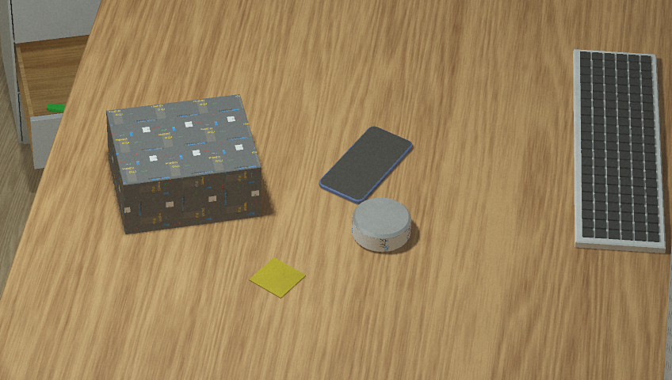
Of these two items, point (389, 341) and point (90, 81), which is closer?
point (389, 341)

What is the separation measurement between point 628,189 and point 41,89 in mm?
1631

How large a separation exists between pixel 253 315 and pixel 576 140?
0.600 m

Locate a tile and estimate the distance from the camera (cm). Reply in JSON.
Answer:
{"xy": [277, 277], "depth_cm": 341.1}

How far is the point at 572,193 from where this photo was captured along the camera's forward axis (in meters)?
3.559

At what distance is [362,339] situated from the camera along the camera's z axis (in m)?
3.332

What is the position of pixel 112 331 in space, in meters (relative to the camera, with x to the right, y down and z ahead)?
(-0.309, 0.196, 3.329)

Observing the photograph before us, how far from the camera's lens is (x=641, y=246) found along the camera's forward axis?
3.464 meters

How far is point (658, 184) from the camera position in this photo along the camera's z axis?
3.558 metres

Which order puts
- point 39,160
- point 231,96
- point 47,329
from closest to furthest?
point 47,329 → point 231,96 → point 39,160

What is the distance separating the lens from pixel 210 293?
11.114 ft

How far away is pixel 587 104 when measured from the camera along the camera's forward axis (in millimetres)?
3679

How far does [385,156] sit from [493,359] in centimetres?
42.5

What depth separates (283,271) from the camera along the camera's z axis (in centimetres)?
342.1

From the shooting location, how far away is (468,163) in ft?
11.810

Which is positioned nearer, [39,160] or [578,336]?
[578,336]

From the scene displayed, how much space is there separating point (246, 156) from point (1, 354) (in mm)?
455

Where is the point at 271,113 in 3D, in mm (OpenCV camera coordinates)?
(-98, -116, 3669)

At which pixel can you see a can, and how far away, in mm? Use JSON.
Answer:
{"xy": [381, 224], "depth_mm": 3449}
